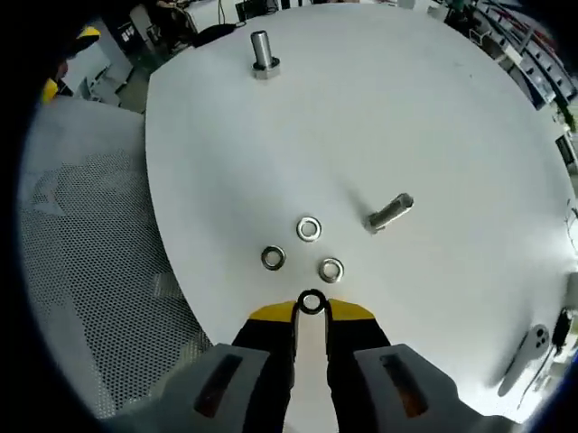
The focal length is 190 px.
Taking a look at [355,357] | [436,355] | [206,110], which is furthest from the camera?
[206,110]

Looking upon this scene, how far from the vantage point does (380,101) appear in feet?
0.575

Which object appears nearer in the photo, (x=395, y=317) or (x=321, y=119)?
(x=395, y=317)

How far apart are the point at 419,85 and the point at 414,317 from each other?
0.285 m

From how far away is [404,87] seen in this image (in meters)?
0.181

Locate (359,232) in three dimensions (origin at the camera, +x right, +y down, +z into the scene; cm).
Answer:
(4.4, 1.2, 14.6)

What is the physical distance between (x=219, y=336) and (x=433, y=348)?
0.199 m

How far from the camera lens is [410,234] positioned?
143 millimetres

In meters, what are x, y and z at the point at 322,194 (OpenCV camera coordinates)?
(0.016, -0.019, 0.154)

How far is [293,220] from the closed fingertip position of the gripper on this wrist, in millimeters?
61

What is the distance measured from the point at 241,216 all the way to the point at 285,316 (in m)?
0.096

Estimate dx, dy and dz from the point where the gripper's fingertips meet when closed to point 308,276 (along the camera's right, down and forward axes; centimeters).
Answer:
(-0.8, -1.1, 1.3)

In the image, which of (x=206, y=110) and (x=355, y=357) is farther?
(x=206, y=110)

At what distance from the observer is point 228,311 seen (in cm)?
13.7

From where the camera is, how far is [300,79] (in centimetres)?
18.9

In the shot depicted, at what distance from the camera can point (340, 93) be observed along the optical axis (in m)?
0.180

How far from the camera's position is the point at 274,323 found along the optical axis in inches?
3.03

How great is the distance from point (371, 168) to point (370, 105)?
3.20 inches

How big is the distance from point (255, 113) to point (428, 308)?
255 mm

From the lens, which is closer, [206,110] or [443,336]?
[443,336]

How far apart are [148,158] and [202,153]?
3.91 inches

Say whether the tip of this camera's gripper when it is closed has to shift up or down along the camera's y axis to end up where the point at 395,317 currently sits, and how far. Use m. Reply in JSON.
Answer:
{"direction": "down", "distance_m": 0.026}

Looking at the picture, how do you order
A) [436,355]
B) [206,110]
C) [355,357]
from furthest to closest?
1. [206,110]
2. [436,355]
3. [355,357]

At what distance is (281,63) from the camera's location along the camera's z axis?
0.659ft

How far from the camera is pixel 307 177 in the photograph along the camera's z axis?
15.8 cm

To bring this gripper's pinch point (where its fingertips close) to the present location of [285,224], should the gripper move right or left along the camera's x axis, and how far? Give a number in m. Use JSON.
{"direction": "left", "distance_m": 0.025}

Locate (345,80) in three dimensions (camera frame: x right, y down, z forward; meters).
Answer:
(0.051, -0.167, 0.185)
